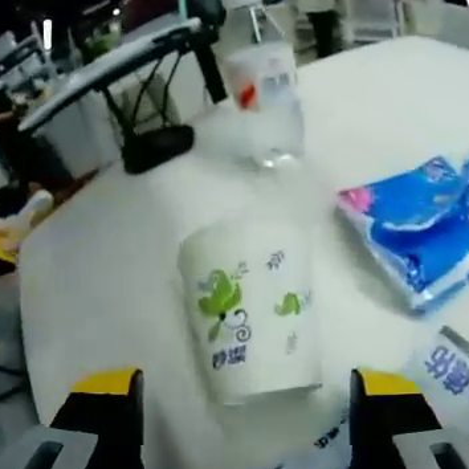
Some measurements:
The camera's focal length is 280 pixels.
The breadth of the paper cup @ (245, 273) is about 55 mm.
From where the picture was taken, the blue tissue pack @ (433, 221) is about 145 mm away.
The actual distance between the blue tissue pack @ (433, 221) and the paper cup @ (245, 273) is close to 126 mm.
